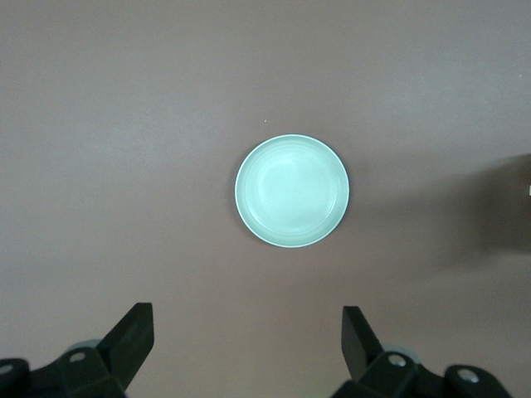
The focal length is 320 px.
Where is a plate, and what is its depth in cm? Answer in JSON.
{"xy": [292, 180], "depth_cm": 53.8}
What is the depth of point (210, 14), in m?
0.502
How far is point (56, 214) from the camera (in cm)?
55.9
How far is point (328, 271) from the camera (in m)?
0.560
